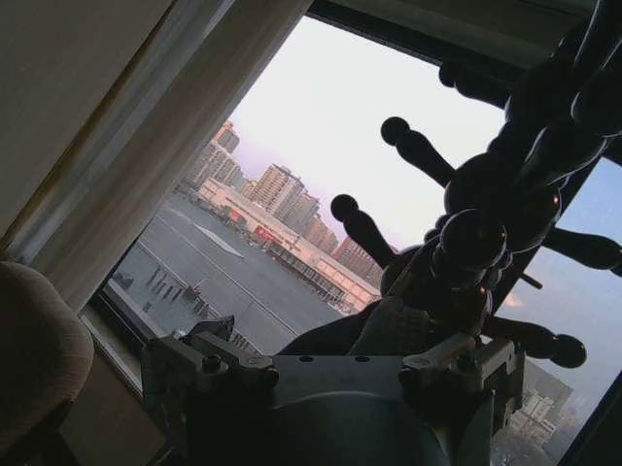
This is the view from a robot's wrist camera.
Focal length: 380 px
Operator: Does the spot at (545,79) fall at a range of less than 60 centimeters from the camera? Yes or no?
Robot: yes
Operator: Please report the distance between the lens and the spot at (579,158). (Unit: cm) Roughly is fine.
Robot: 19 centimeters
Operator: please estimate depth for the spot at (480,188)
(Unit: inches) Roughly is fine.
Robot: 11 inches
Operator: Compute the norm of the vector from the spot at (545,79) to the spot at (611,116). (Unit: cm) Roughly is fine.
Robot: 12 centimeters
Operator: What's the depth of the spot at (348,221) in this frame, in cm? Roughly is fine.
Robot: 33 centimeters
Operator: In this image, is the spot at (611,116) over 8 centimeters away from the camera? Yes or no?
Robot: yes
